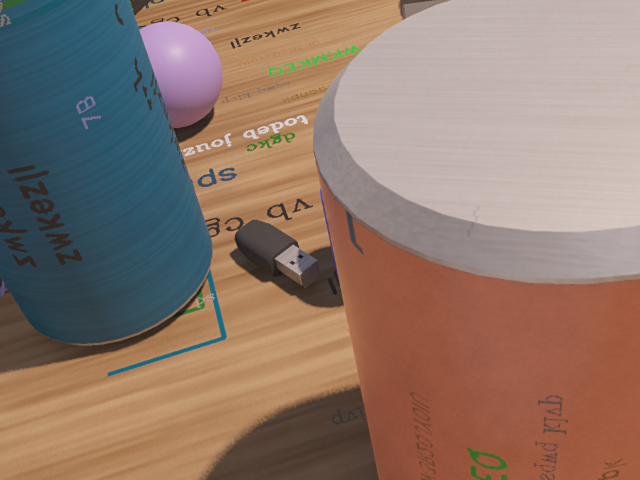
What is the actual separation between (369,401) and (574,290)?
0.212 ft

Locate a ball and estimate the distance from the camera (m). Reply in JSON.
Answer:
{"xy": [183, 70], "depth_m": 0.297}

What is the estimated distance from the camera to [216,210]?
0.925 feet

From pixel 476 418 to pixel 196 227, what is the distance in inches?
5.60

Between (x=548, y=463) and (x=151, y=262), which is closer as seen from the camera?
(x=548, y=463)

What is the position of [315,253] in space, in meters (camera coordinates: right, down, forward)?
(-0.002, 0.005, 0.257)

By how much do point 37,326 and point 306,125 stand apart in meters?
0.13

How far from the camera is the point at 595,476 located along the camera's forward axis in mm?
122

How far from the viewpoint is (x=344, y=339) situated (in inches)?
8.98

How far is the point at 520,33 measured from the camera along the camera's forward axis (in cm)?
12.7

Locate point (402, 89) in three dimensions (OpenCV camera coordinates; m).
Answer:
(0.013, -0.024, 0.121)

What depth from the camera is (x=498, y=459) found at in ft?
0.41

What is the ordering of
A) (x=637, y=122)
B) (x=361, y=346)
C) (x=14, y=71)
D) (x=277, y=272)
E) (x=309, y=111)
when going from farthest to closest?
1. (x=309, y=111)
2. (x=277, y=272)
3. (x=14, y=71)
4. (x=361, y=346)
5. (x=637, y=122)

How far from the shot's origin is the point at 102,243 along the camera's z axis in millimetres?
212

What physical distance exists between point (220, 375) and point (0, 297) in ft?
0.30

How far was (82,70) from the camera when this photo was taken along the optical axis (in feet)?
0.60

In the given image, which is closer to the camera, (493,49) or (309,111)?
(493,49)

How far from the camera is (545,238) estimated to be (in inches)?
3.66
